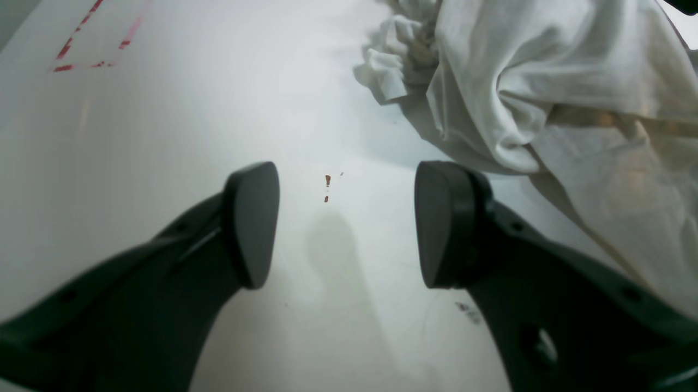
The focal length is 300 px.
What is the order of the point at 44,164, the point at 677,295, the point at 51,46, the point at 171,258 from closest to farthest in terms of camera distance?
the point at 171,258 → the point at 677,295 → the point at 44,164 → the point at 51,46

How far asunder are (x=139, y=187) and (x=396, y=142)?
0.676 ft

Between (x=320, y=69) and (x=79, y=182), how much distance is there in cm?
22.9

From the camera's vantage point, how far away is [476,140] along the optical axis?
8.65 inches

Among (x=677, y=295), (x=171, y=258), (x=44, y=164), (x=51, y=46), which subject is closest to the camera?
(x=171, y=258)

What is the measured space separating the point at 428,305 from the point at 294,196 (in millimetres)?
118

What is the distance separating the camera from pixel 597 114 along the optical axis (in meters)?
0.200

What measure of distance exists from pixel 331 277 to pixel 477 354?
0.092 metres

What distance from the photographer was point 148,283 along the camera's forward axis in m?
0.062

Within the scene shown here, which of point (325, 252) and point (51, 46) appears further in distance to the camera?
point (51, 46)

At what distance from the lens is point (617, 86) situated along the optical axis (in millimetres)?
174

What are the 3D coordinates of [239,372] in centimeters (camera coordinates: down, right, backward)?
(9.5, -6.3, -16.1)

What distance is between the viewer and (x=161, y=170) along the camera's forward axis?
0.239m

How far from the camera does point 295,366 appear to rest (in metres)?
0.161

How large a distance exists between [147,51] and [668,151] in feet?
1.569

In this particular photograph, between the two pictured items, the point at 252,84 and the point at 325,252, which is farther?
the point at 252,84

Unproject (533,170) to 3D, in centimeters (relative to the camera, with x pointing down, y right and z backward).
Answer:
(-2.1, 13.0, -21.4)

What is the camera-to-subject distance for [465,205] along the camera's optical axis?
0.077m

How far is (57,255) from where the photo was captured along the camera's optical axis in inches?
8.04

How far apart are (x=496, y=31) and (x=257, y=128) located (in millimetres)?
193

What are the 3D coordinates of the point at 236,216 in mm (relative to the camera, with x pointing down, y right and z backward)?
(5, -33, -82)

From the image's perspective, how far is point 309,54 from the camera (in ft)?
1.014

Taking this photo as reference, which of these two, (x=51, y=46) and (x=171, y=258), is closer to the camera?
(x=171, y=258)
